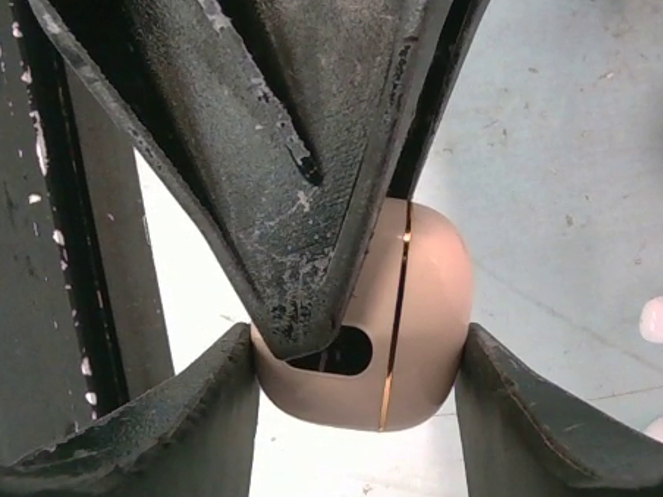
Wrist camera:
measured depth of the point at (487, 59) = 242 mm
measured depth of the point at (475, 203) = 249 mm
measured depth of the point at (502, 490) = 93 mm
